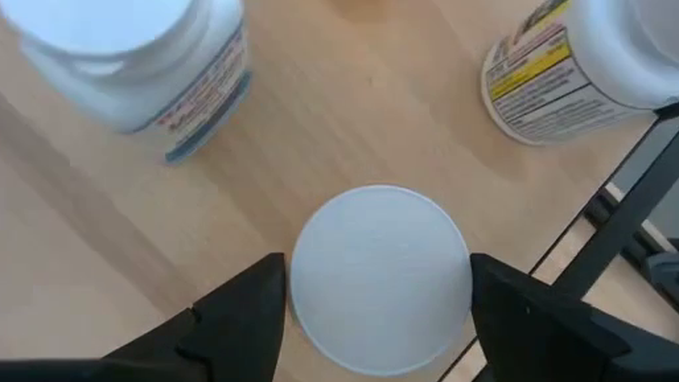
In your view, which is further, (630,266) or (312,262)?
(630,266)

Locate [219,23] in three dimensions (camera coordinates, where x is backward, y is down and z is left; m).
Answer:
(-0.103, -0.040, 0.029)

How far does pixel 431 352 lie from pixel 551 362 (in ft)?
0.112

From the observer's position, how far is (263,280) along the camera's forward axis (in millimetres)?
87

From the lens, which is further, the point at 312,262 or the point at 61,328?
the point at 61,328

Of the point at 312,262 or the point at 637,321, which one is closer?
the point at 312,262

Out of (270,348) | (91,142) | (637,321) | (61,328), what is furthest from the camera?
(637,321)

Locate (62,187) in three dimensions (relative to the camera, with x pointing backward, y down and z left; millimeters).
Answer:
(-289, -3, 187)

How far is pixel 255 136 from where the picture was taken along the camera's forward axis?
16.8 centimetres

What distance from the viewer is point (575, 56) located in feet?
0.425

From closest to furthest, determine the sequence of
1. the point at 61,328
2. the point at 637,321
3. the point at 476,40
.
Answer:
the point at 476,40 < the point at 61,328 < the point at 637,321

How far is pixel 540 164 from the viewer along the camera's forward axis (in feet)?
0.611

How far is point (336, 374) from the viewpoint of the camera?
0.537ft

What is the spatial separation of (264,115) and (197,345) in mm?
120

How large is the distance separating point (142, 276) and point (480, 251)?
22.7 centimetres

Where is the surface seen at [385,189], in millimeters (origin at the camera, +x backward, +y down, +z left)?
(-105, 0, -11)

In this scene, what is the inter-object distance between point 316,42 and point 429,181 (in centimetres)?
7.3

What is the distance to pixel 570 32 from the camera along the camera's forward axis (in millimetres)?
129

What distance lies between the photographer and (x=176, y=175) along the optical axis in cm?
16.2

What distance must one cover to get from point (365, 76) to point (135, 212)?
0.104m

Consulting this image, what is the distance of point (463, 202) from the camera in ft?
0.587

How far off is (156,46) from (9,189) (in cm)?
27.1

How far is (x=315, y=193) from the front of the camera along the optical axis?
169 mm
